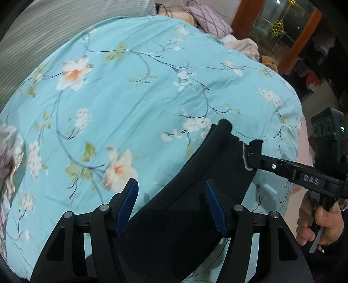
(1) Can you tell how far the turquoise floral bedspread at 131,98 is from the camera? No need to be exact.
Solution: Depth: 21 cm.
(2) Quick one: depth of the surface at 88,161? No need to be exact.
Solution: Roughly 17 cm.
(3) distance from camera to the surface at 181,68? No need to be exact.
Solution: The camera is 26 cm from the surface at 181,68.
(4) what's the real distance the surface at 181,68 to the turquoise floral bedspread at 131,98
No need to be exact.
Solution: Around 13 cm.
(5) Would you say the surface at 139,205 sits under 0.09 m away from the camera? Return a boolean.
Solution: False
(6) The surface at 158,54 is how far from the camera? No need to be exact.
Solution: Depth: 27 cm.
